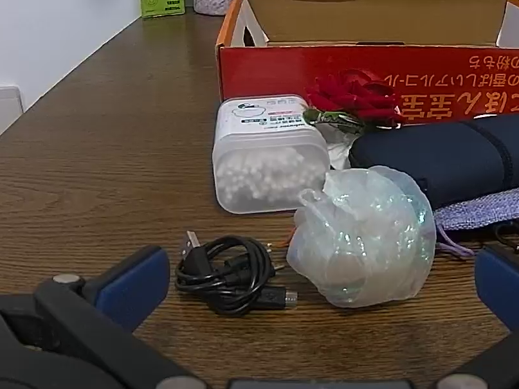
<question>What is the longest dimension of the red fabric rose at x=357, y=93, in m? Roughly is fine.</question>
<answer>That's around 0.05 meters.</answer>
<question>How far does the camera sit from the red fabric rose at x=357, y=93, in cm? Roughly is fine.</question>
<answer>Depth: 28 centimeters.</answer>
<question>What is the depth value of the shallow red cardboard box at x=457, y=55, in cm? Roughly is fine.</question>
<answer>Roughly 33 centimeters from the viewpoint.</answer>
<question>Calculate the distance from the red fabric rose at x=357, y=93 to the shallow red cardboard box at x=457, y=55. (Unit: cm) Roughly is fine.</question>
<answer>~10 centimeters</answer>
